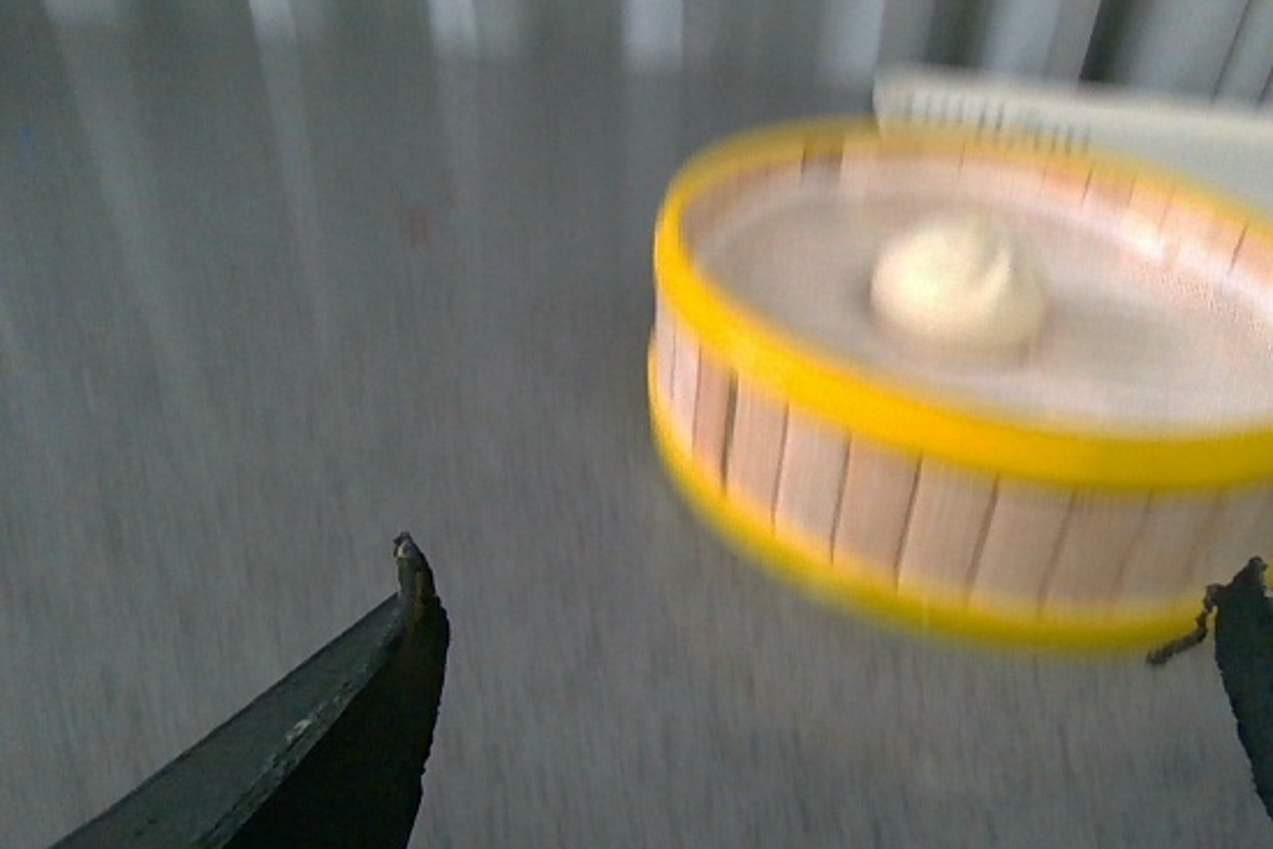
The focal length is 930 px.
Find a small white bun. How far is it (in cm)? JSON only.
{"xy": [954, 283], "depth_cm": 28.5}
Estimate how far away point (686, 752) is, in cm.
20.1
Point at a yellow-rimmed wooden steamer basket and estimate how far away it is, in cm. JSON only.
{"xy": [959, 507], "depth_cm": 21.2}
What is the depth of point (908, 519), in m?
0.218
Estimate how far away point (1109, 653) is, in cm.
23.2
